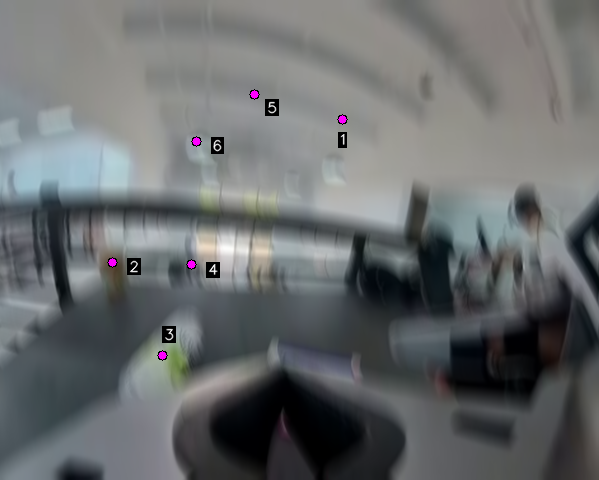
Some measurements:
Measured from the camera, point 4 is 2 feet away.
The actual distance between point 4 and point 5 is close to 15 feet.
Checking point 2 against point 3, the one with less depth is point 3.
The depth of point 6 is 11 feet.
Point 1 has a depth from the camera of 15 feet.
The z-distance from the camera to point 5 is 12 feet.
